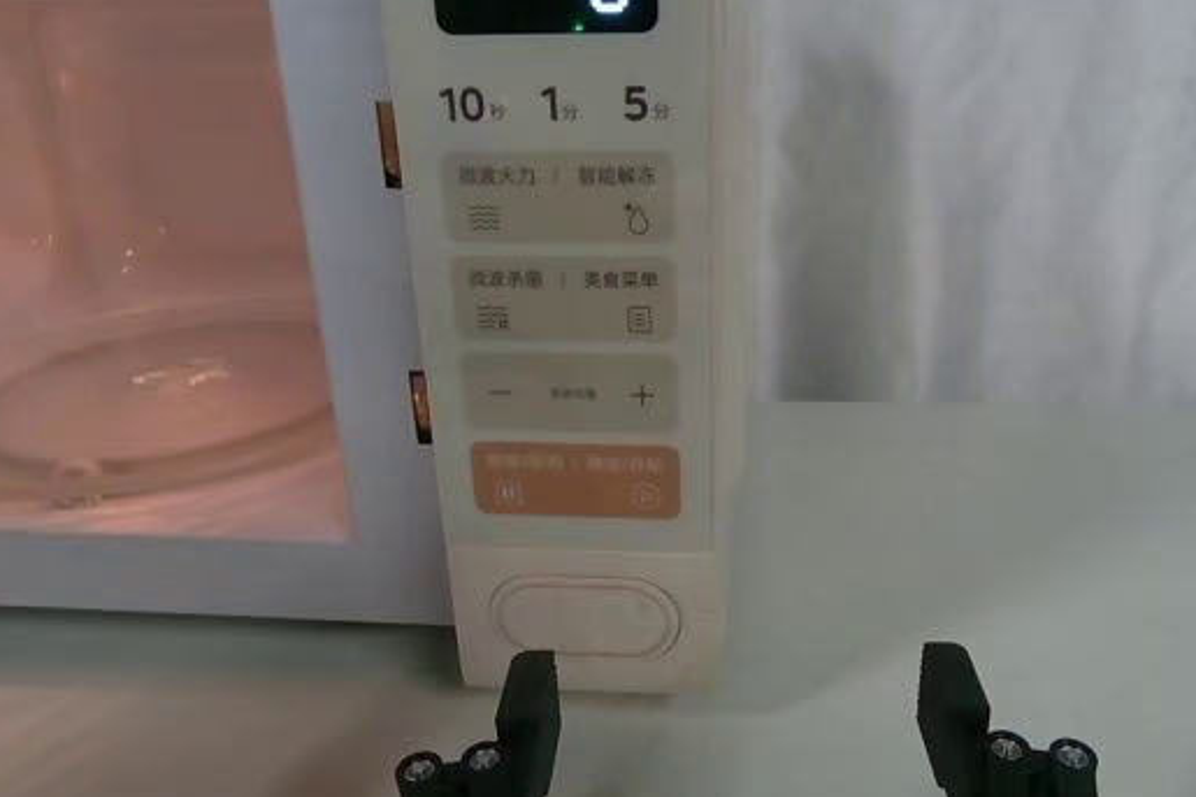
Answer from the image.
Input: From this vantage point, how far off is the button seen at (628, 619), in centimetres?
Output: 27.5
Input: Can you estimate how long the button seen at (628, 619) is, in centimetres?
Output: 5.6
